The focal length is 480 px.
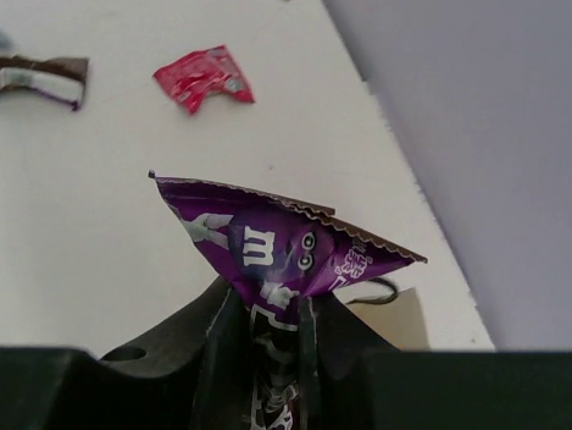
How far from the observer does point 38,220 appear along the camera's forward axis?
0.474 metres

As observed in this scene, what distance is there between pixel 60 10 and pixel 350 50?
0.368 metres

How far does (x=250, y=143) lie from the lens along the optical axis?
56.2 cm

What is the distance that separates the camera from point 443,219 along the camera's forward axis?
581mm

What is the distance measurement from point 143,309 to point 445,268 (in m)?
0.344

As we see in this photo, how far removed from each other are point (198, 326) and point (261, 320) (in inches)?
1.07

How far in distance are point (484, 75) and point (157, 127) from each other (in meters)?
0.349

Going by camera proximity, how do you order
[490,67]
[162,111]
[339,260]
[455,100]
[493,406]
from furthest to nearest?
[162,111], [455,100], [490,67], [339,260], [493,406]

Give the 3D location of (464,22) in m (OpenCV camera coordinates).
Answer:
(0.175, -0.189, 0.462)

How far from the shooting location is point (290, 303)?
0.113 meters

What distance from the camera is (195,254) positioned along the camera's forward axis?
0.500 meters

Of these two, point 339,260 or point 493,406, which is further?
point 339,260

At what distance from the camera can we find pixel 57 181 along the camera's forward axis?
49.2cm

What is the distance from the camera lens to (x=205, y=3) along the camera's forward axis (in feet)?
2.032

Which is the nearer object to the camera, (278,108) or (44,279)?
(44,279)

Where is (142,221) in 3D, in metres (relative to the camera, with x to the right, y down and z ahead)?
(-0.149, 0.007, 0.499)

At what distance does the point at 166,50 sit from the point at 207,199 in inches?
20.34

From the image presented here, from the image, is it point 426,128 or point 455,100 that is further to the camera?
point 426,128

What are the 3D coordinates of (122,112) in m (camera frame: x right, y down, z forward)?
(-0.183, -0.114, 0.536)

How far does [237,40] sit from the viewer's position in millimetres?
610

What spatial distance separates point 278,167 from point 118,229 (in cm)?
18.9

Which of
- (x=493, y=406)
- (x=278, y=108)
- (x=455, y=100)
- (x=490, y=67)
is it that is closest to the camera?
(x=493, y=406)

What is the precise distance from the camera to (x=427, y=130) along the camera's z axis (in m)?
0.560
